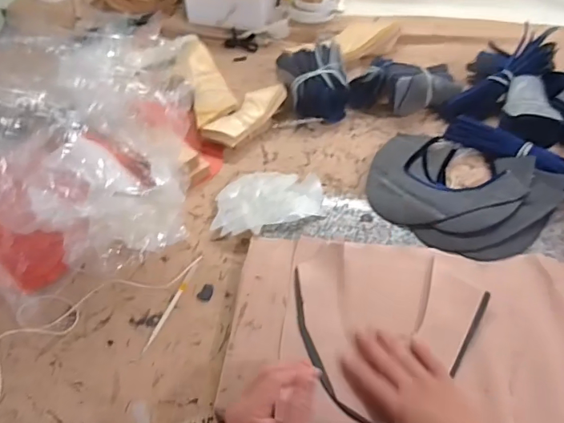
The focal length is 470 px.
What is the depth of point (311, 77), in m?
0.724
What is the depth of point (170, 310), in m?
0.555
